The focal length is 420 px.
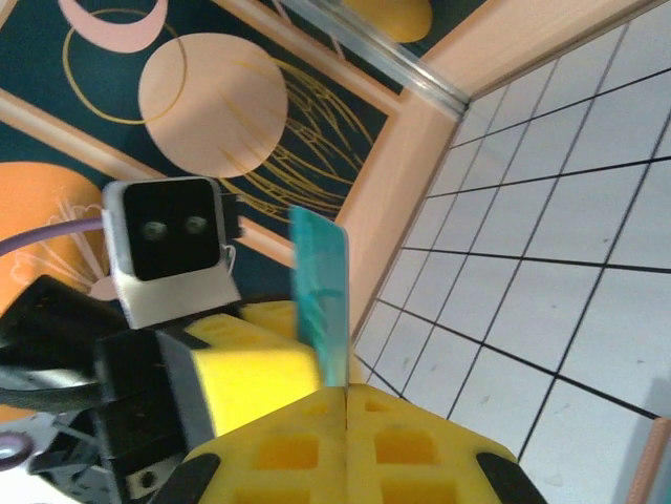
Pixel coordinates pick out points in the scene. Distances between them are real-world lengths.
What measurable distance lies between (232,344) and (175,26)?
754 mm

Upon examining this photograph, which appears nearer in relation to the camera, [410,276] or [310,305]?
[310,305]

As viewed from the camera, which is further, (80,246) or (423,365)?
(80,246)

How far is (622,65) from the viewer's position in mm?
437

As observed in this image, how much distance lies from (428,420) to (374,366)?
56.2 centimetres

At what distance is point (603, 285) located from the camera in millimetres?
336

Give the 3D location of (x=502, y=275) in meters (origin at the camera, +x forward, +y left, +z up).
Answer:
(0.455, -0.184, -0.021)

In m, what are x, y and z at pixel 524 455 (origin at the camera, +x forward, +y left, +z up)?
(0.327, -0.151, -0.158)

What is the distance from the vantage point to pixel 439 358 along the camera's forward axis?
48.5cm

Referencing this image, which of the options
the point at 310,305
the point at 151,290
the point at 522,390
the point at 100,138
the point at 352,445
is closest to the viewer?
the point at 352,445

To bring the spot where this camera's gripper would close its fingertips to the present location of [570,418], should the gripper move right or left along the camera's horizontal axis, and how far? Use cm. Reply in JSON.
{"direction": "right", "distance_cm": 17.5}

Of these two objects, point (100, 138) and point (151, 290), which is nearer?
point (151, 290)

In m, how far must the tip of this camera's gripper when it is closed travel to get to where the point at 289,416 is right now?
0.02

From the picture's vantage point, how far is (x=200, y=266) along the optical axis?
0.610 ft

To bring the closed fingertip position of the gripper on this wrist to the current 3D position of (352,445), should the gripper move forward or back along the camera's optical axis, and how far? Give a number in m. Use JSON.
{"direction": "back", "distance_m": 0.028}

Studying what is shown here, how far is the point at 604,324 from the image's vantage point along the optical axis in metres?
0.32

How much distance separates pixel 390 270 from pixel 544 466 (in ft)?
1.47

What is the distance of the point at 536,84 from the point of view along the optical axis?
1.901ft

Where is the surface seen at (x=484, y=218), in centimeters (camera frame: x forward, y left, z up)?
(53.8, -19.5, 4.9)

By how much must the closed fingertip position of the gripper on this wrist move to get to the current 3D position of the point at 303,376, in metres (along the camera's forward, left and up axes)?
(0.024, 0.011, 0.001)

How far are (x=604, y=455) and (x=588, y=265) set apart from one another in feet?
0.51

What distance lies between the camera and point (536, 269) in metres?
0.41

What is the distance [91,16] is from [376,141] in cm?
52.6

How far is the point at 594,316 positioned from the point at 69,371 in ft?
1.19

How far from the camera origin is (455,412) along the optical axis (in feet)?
1.38

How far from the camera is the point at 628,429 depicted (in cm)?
26.9

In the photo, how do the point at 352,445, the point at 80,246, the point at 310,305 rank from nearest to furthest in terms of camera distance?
1. the point at 352,445
2. the point at 310,305
3. the point at 80,246
